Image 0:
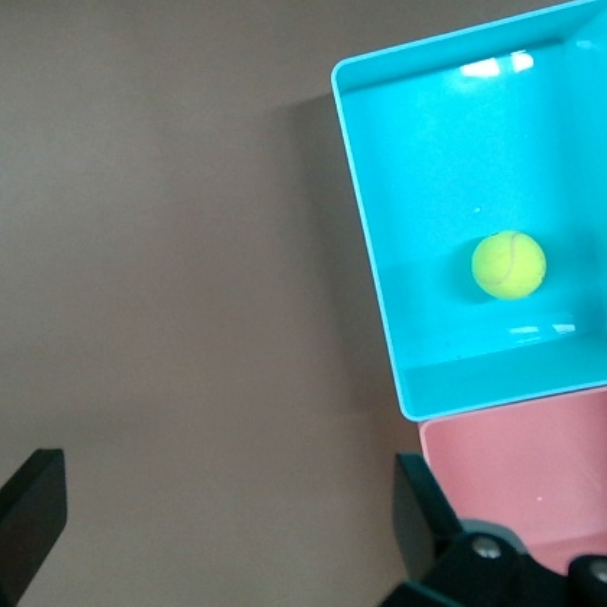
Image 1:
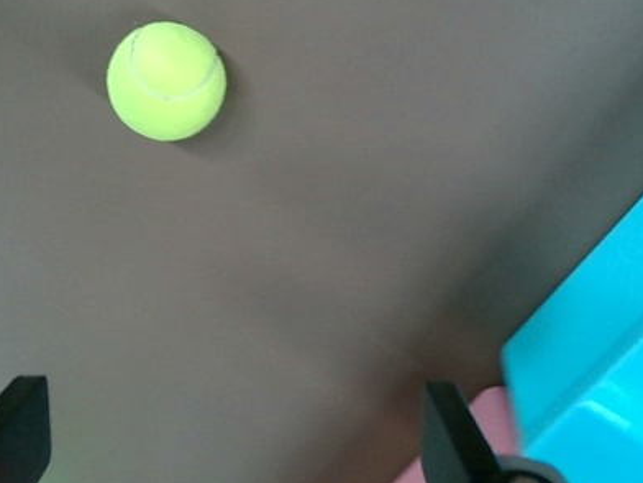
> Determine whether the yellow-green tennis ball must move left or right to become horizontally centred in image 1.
right
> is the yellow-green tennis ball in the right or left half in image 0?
right
